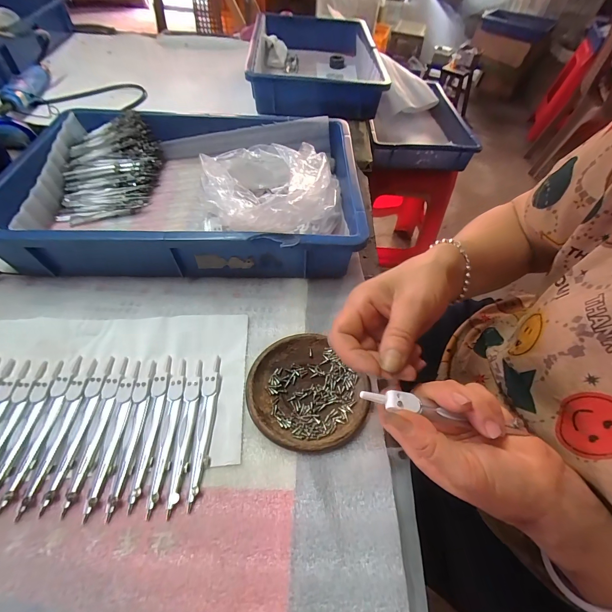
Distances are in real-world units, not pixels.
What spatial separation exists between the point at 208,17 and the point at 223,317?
2.457 metres

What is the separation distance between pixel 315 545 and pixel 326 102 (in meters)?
0.731

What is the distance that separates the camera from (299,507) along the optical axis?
0.799 ft

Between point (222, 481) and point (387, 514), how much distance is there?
0.136 meters

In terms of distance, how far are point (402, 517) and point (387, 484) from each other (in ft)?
0.100

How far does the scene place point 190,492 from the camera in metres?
0.253

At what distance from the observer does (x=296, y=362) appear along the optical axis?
1.023 ft

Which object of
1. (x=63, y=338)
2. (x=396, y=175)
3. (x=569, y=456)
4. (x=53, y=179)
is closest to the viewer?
(x=569, y=456)

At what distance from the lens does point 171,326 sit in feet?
1.104

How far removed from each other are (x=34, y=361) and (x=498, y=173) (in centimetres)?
224.2

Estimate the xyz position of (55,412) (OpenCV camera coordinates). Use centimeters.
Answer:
(-22.8, 9.6, 28.5)

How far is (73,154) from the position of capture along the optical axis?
47.3cm

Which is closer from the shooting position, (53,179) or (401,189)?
(53,179)

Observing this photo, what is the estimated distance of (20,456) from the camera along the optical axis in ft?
0.879

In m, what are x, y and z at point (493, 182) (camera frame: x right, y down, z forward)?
(1.120, -0.741, 1.785)

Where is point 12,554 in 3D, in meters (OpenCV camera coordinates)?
(-0.216, 0.183, 0.232)

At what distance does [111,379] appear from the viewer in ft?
0.985

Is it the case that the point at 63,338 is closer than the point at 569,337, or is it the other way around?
the point at 569,337

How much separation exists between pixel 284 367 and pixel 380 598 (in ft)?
0.603

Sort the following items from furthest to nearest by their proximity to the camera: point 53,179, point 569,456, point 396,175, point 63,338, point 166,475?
point 396,175, point 53,179, point 63,338, point 166,475, point 569,456

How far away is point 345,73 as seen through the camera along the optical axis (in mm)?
805

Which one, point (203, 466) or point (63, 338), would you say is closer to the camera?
point (203, 466)

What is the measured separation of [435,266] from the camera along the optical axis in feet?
0.799
